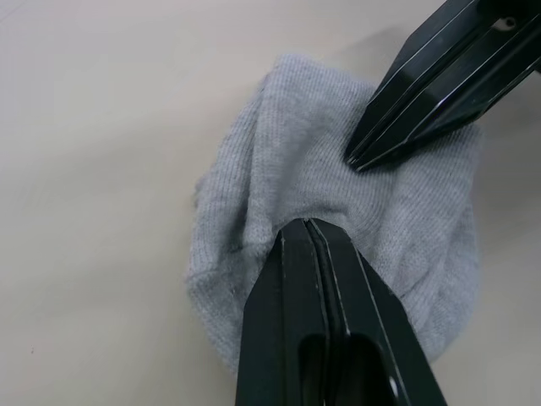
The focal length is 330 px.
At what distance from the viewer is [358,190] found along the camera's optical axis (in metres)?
0.103

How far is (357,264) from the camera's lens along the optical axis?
0.227ft

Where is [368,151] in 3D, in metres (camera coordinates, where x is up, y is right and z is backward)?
(0.016, 0.030, -0.102)

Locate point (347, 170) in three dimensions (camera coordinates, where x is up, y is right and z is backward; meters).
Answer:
(0.010, 0.024, -0.104)

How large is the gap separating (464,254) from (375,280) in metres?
0.046

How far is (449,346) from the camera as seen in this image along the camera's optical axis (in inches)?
3.47

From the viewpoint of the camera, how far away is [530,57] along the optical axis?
0.310 feet

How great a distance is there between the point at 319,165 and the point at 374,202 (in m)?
0.020

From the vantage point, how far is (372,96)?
10.9 centimetres

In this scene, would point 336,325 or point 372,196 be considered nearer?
point 336,325

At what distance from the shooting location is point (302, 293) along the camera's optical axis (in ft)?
0.205

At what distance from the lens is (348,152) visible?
10.4 centimetres

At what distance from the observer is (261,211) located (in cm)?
8.4

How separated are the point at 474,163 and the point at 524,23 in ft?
0.138

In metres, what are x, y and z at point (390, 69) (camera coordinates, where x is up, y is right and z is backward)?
(0.043, 0.040, -0.108)

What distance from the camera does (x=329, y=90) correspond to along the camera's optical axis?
0.108 meters

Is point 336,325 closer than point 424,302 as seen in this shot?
Yes

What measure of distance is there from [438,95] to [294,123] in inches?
1.74

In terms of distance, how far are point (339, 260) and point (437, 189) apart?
46 millimetres

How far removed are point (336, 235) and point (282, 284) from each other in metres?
0.019
